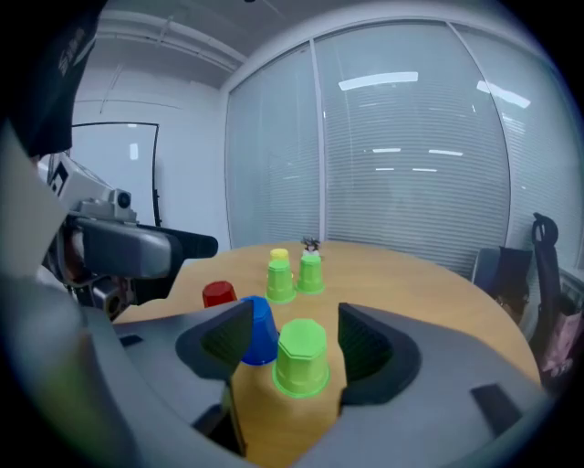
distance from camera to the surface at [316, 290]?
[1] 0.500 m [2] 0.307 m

[2] 0.307 m

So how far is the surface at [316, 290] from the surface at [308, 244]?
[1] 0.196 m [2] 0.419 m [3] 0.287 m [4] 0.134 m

[1] 0.196 m

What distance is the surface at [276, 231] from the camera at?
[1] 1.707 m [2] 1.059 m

[2] 1.059 m

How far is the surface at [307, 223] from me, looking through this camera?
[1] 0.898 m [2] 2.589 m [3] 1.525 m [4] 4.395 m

[1] 0.898 m

